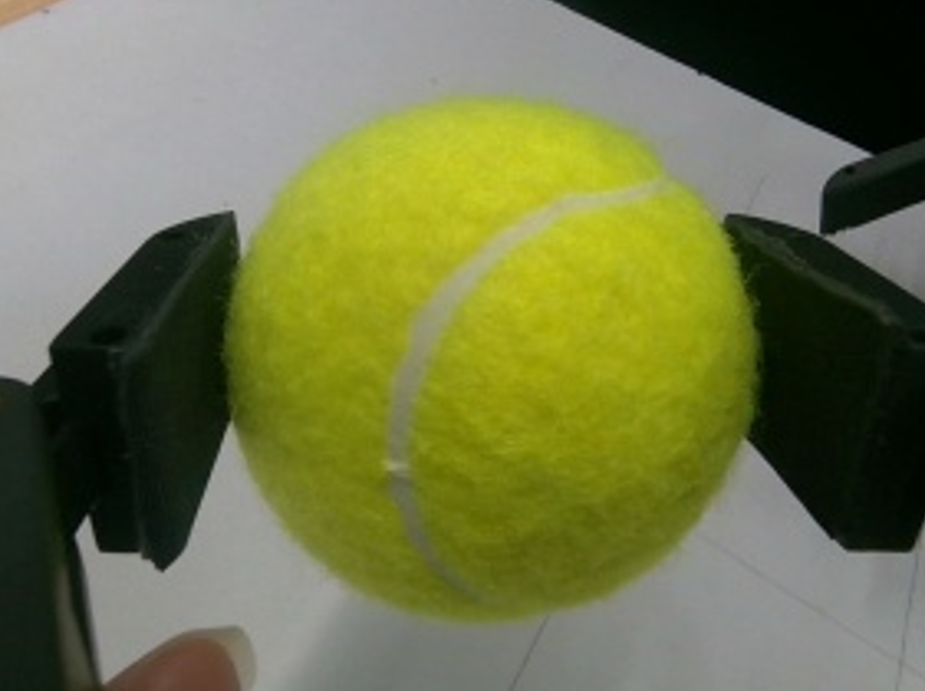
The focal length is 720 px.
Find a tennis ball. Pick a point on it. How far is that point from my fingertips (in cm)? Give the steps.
Where the fingertips would meet: pixel (462, 294), depth ≈ 10.8 cm
Tennis ball: pixel (492, 333), depth ≈ 7.6 cm
Forward = object depth − fingertip depth = 7.6 − 10.8 = -3.2 cm
Right of the fingertips ≈ 0.2 cm
Down from the fingertips ≈ 0.6 cm
Straight-line distance = √(forward² + right² + down²) = √((-3.2)² + 0.2² + 0.6²) = 3.3 cm
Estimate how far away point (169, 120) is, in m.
0.280
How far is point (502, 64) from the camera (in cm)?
34.8
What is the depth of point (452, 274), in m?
0.077
